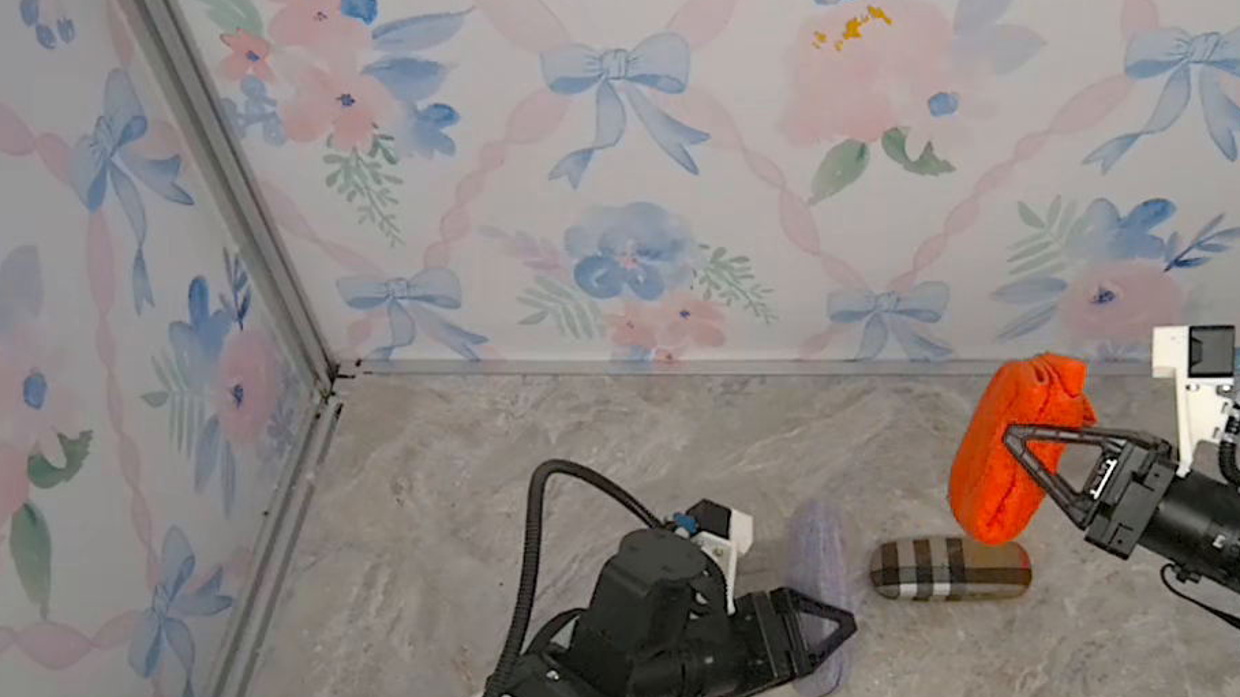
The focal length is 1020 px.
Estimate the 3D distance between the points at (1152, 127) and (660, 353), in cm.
60.1
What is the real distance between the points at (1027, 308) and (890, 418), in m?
0.212
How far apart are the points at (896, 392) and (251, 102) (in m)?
0.747
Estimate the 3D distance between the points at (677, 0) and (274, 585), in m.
0.712
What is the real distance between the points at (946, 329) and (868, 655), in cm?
44.5
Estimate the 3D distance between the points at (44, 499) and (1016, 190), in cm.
93.3
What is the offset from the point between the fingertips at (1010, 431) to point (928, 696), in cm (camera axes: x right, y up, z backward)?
-0.1, -23.8, -29.9
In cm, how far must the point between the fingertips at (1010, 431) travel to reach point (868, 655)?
39.3
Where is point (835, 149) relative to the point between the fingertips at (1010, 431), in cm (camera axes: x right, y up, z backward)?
-8.2, 30.8, -38.7
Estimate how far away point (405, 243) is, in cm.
113.5
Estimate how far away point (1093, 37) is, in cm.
95.6
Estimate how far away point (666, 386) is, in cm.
122.4
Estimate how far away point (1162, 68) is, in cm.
98.1
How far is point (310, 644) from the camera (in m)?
1.000
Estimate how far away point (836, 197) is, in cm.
109.6
